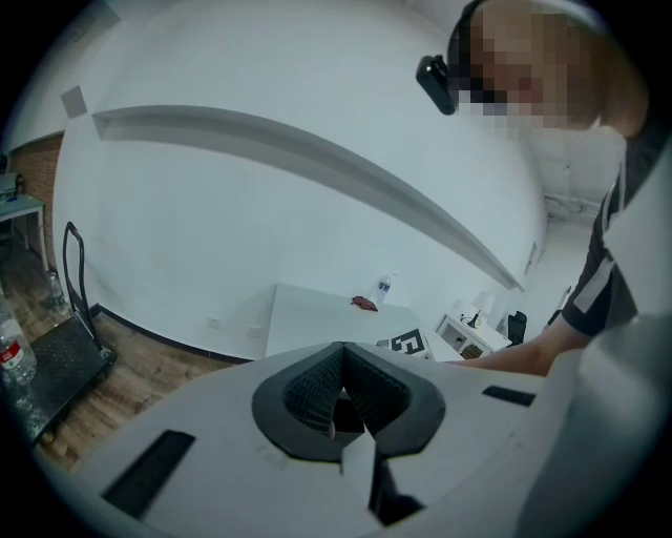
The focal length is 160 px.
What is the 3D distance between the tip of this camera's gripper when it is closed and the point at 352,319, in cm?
66.1

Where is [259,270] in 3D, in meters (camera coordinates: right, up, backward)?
(-0.388, -0.013, -0.745)

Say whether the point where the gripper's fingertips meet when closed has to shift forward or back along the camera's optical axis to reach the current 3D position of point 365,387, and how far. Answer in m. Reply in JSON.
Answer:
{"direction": "back", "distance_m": 0.032}

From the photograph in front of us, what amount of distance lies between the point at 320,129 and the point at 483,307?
5.276ft

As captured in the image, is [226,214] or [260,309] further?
[260,309]

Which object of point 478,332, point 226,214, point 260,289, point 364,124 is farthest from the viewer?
point 478,332

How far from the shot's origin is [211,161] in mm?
528

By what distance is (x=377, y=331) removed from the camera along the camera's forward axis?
2.359ft

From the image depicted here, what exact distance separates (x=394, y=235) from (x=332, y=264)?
36.2cm

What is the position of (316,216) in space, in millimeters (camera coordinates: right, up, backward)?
(-96, 233, -702)

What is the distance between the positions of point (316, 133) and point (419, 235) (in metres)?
0.73

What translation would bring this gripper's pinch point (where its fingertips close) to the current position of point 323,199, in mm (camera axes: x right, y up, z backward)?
(-70, 364, -569)

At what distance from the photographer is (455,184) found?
691 mm

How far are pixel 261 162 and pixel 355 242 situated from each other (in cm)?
57.4

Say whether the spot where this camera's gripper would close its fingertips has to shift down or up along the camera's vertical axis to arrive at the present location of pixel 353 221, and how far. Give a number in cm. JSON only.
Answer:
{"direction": "up", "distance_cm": 27.7}

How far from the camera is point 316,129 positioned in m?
0.48

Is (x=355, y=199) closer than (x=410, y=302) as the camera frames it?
Yes

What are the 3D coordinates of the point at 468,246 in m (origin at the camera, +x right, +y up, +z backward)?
(0.977, 0.160, -0.978)

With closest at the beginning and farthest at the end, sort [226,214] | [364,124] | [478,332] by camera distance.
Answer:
1. [364,124]
2. [226,214]
3. [478,332]

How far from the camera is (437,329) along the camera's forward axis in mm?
1228

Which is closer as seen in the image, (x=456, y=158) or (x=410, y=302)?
(x=456, y=158)

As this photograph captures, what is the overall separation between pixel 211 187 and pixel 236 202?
0.489 feet

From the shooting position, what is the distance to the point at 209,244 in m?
0.65

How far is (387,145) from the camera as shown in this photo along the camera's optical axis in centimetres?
55.6

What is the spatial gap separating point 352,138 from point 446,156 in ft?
1.74

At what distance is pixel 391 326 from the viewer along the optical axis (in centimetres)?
78.9

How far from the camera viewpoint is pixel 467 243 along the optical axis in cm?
96.5
